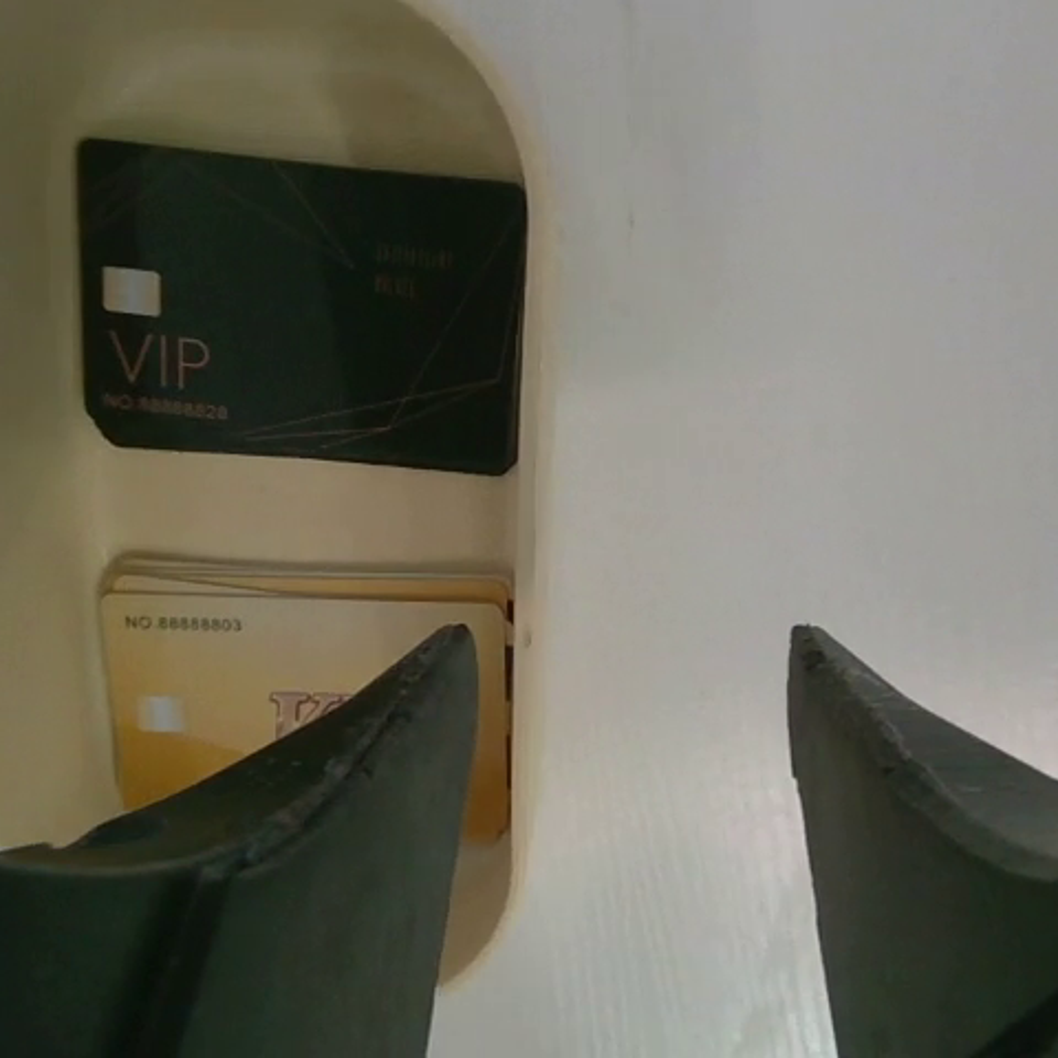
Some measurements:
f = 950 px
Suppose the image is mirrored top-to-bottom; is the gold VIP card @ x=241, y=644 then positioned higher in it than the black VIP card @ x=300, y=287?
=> yes
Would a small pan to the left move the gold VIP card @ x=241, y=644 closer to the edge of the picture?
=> no
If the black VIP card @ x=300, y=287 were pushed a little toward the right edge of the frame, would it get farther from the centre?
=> no
